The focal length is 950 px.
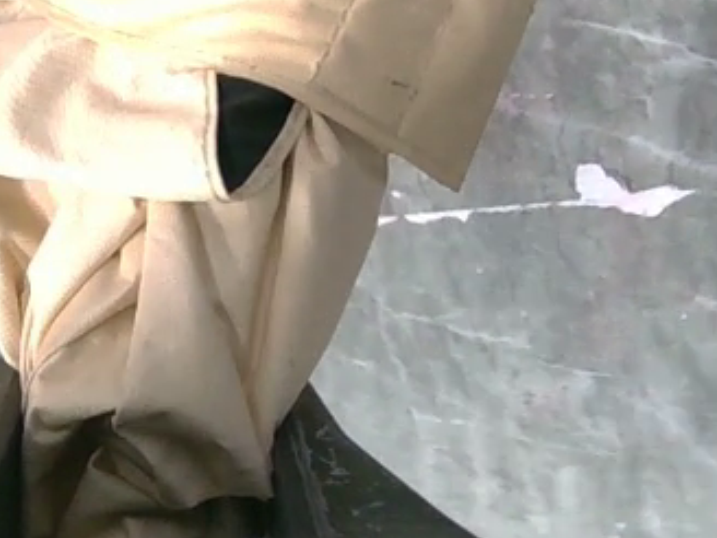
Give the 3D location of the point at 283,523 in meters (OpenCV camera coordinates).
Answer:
(-0.009, 0.030, 0.111)

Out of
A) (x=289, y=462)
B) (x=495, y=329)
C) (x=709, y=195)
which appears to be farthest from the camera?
(x=495, y=329)

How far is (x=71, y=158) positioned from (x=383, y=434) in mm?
231

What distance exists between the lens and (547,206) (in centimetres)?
30.5

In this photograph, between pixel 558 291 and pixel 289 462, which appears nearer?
pixel 289 462

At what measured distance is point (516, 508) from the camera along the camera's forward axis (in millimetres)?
305

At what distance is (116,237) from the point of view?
0.11 m

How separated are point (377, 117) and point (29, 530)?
0.07m

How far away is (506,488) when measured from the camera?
307mm

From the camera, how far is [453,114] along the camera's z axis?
0.411ft

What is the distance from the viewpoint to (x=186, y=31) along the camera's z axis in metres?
0.12

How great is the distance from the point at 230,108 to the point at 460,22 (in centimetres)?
3.2

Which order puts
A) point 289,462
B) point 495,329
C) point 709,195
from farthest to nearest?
1. point 495,329
2. point 709,195
3. point 289,462

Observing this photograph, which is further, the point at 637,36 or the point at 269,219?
the point at 637,36

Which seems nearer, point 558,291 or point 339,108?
point 339,108

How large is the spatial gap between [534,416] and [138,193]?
21.7 cm

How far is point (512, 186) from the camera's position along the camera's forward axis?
1.018 feet

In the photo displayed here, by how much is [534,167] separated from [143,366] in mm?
220

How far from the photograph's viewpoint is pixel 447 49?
4.82 inches

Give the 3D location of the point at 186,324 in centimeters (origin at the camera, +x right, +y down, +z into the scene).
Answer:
(-2.0, 0.6, 10.8)

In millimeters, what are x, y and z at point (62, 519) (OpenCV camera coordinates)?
(-37, 31, 114)

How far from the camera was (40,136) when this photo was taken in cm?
11.2
